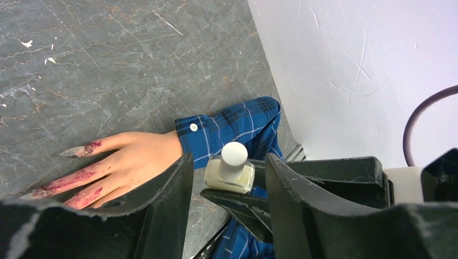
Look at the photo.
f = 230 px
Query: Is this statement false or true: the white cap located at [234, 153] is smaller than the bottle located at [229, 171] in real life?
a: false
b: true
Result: b
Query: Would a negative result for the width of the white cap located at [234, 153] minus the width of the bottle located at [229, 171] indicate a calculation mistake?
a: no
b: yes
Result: a
